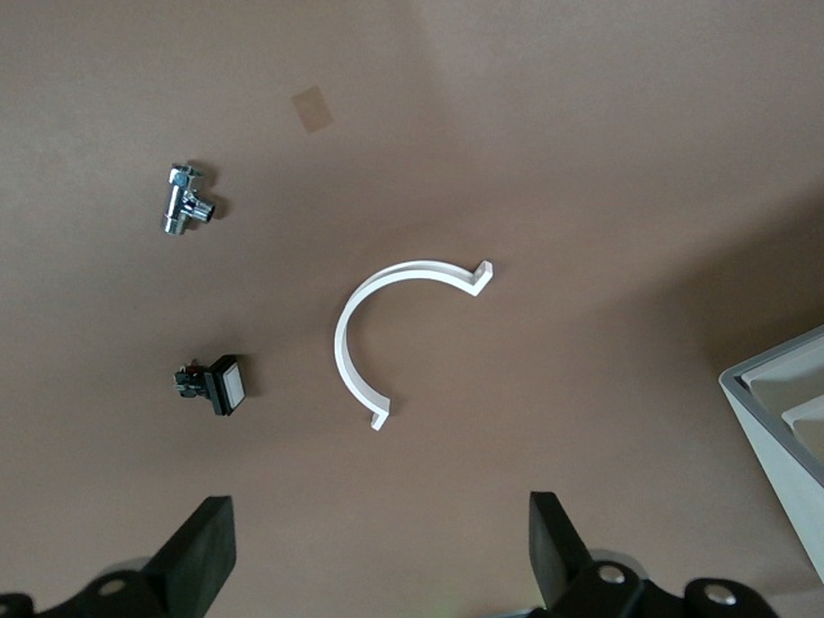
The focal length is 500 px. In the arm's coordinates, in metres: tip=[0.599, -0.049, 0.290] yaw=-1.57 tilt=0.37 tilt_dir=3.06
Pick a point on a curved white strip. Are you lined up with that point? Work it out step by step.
Curved white strip: at (425, 269)
Where the gripper would land: (413, 236)
Offset right in the image ≈ 0.010 m
Offset up in the image ≈ -0.026 m
Image right, in the arm's axes = (cos(yaw), sin(yaw)) = (cos(-1.57), sin(-1.57)) = (0.001, -1.000)
Image up, in the arm's axes = (-sin(yaw), cos(yaw)) = (1.000, 0.001)
Move = offset right × image right + offset up × image up = 0.010 × (0.001, -1.000) + (-0.026) × (1.000, 0.001) = (-0.026, -0.010) m
Target = tip + move = (0.599, -0.049) + (-0.026, -0.010) = (0.573, -0.059) m
Length of the move = √((-0.026)² + (-0.010)²) = 0.028 m
Lined up (within 0.02 m)? 0.028 ≥ 0.02, so no
